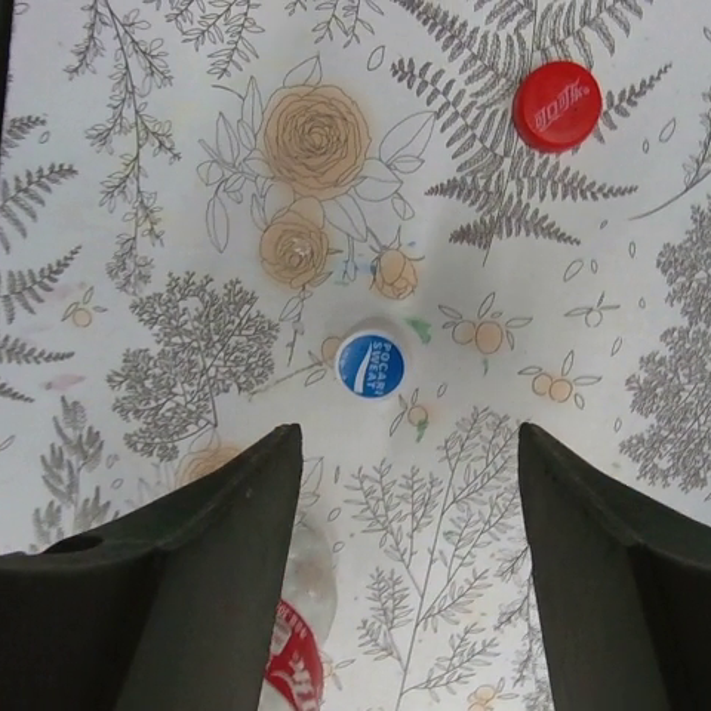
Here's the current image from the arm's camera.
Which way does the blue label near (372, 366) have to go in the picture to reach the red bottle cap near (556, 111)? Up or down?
up
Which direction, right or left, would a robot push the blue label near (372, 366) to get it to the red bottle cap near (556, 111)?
right
